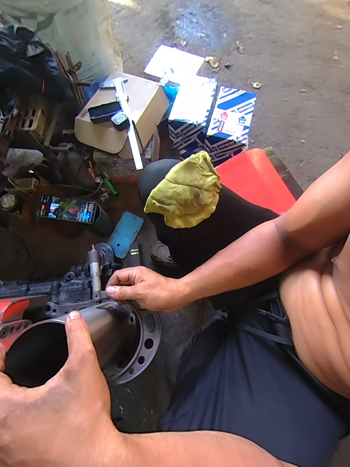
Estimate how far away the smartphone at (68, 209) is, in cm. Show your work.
Edge pixels: (39, 205), (99, 214)
Physical span across the view ≈ 19.7 cm
Span in the image = √((99 − 39)² + (214 − 205)²) = 61 px
Focal length ≈ 180 px
Depth = focal length × physical span / span in the image = 180 × 19.7 / 61 = 58.1 cm
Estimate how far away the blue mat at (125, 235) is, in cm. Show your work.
Edge pixels: (136, 215), (115, 255)
Physical span across the view ≈ 19.1 cm
Span in the image = √((136 − 115)² + (255 − 215)²) = 45 px
Depth = focal length × physical span / span in the image = 180 × 19.1 / 45 = 76.4 cm
